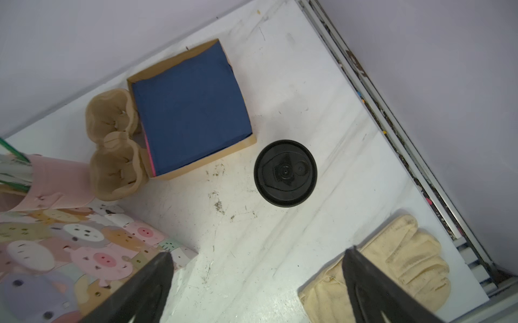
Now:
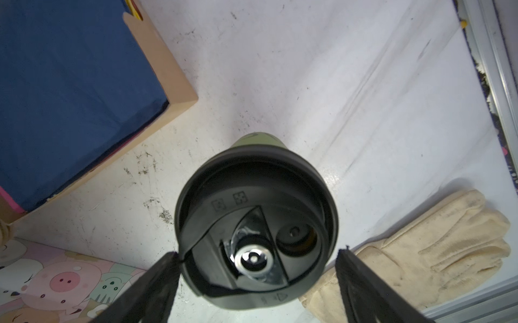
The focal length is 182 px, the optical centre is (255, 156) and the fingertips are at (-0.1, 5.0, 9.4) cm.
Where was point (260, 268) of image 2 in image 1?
[288, 175]
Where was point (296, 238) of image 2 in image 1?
[301, 171]
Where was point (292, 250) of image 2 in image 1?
[299, 174]
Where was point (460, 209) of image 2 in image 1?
[403, 225]
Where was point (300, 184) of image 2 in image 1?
[306, 154]
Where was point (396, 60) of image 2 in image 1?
[352, 139]
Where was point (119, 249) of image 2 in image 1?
[178, 226]
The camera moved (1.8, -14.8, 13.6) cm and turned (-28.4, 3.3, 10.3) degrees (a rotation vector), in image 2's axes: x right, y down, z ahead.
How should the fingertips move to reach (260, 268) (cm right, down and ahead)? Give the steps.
Same point in image 1: (288, 175)
Lens distortion: small
Corrected for the turn = (288, 175) rotated by (28.4, -3.3, -10.3) degrees = (274, 76)
Shift in y = 76 - 268 = -192 px
Pixels from centre = 76 - 156 = -80 px
Depth = (focal length × move down - pixels from centre × move ahead) / shift = (182 × (-14.8) - (-80) × 13.6) / (-192) = (-2693.6 - (-1088)) / (-192) = -1605.6 / (-192) = 8.4 cm
Right of the camera ≈ 0.2 cm
Down from the camera ≈ 4.8 cm
Offset = (right, down, depth) - fingertips = (0.2, 4.8, 8.4) - (-0.1, 5.0, 9.4) = (0.3, -0.2, -1.0) cm
Between the fingers? yes
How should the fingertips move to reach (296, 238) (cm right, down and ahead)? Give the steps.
Same point in image 1: (301, 171)
Lens distortion: small
Corrected for the turn = (301, 171) rotated by (28.4, -3.3, -10.3) degrees = (287, 68)
Shift in y = 68 - 238 = -170 px
Pixels from centre = 68 - 156 = -88 px
Depth = (focal length × move down - pixels from centre × move ahead) / shift = (182 × (-14.8) - (-88) × 13.6) / (-170) = (-2693.6 - (-1196.8)) / (-170) = -1496.8 / (-170) = 8.8 cm
Right of the camera ≈ 1.9 cm
Down from the camera ≈ 3.7 cm
Offset = (right, down, depth) - fingertips = (1.9, 3.7, 8.8) - (-0.1, 5.0, 9.4) = (2.0, -1.3, -0.6) cm
Between the fingers? maybe
